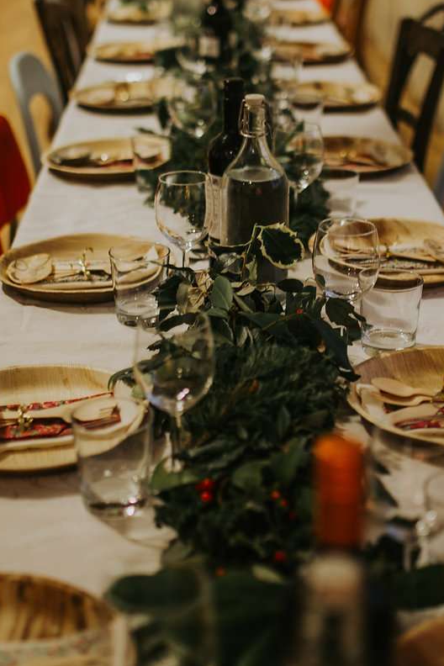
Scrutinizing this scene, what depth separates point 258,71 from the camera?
268 cm

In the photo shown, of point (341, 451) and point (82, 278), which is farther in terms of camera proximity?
point (82, 278)

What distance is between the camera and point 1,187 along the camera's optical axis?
252 centimetres

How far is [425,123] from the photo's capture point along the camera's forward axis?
3.11 meters

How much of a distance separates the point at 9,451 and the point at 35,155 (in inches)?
73.1

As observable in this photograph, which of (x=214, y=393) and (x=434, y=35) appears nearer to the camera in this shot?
(x=214, y=393)

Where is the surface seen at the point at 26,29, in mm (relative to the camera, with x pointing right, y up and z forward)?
(-1397, 2162, 8105)

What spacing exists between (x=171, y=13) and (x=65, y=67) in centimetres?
41

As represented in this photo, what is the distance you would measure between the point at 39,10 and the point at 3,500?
2.43 m

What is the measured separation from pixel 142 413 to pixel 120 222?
90 cm

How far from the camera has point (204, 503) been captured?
1161mm

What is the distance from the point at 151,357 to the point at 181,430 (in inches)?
3.7

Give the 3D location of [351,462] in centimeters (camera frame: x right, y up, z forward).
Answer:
(7, -7, 63)

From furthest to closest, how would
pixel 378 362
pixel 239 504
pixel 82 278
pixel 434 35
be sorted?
pixel 434 35 > pixel 82 278 > pixel 378 362 > pixel 239 504

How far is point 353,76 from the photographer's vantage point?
11.2 ft

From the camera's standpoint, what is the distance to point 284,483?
113 cm

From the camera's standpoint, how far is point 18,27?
322 inches

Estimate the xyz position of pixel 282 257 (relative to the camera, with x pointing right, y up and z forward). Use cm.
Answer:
(8, 10, 154)

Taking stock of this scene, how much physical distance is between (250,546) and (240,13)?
2.33 meters

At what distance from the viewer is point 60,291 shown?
184 cm

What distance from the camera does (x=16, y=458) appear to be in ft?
4.60

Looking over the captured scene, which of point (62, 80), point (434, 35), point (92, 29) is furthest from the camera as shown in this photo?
point (92, 29)

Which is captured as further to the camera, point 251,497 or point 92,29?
point 92,29
